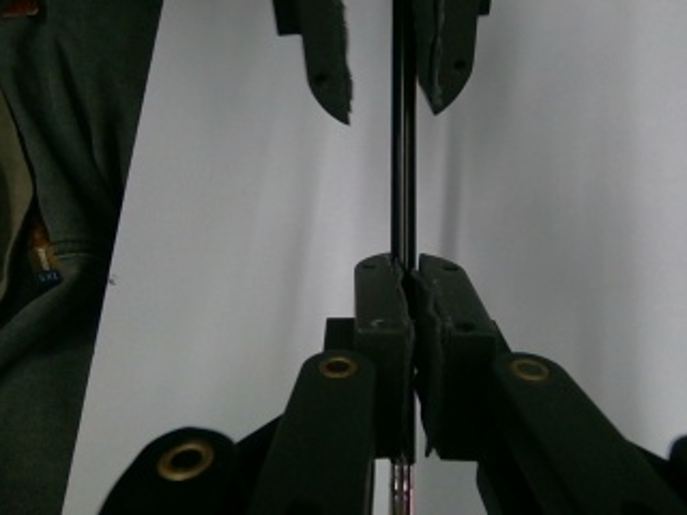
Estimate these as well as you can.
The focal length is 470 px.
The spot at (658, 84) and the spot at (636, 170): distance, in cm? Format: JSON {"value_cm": 4.4}
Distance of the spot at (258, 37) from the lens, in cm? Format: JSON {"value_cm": 19.8}
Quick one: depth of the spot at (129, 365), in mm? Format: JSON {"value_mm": 168}
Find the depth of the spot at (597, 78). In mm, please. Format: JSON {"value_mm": 198}
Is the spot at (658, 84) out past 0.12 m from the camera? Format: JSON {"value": true}
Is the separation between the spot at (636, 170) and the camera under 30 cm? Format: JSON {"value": true}
